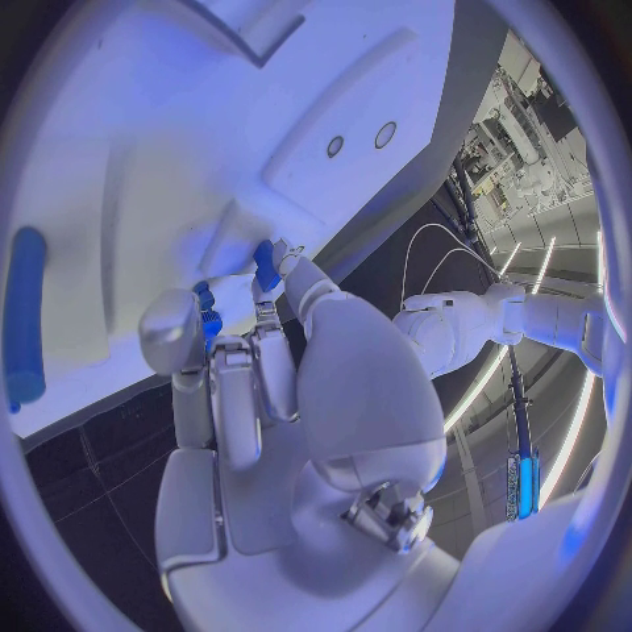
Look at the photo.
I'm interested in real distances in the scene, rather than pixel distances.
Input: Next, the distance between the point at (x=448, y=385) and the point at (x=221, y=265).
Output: about 52.4 inches
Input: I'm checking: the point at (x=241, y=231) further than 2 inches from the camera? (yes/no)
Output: yes
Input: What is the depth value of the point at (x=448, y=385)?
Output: about 36.5 inches
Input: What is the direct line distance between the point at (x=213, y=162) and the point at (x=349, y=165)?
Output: about 3.8 inches
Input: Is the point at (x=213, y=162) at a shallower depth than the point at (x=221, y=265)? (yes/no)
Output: yes
